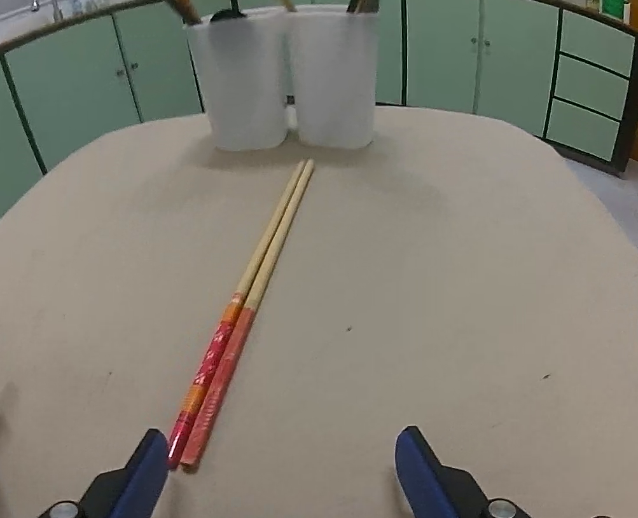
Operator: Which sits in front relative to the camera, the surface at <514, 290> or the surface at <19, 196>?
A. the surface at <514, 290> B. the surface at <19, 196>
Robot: A. the surface at <514, 290>
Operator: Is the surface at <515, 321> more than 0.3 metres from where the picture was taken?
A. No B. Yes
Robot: A. No
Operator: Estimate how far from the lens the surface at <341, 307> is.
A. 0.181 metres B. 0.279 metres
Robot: A. 0.181 metres
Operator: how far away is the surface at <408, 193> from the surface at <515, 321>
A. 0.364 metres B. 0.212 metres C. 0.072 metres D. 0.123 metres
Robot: D. 0.123 metres
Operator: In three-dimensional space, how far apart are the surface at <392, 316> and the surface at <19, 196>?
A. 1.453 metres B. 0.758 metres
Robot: A. 1.453 metres
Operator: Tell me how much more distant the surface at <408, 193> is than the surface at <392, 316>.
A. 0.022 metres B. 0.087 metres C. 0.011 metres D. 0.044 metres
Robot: B. 0.087 metres
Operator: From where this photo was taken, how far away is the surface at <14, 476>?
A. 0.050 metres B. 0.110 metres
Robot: B. 0.110 metres
